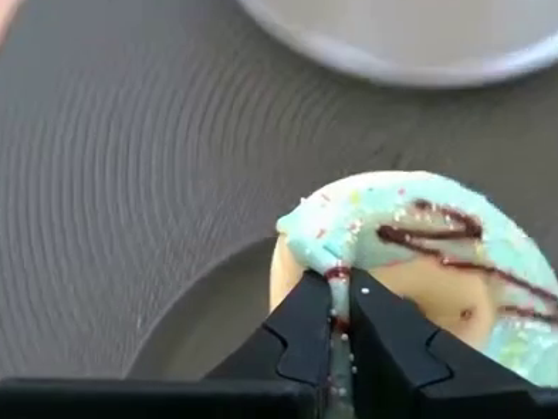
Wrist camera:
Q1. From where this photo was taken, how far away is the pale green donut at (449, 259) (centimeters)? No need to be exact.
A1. roughly 11 centimeters

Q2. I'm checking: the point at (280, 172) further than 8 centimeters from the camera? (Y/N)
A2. Y

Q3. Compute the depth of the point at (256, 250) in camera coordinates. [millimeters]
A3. roughly 187 millimeters

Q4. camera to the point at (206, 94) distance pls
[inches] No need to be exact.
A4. roughly 8 inches

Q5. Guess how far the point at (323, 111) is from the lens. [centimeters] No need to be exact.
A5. roughly 20 centimeters

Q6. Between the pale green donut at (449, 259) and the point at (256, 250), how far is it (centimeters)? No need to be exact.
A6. roughly 9 centimeters

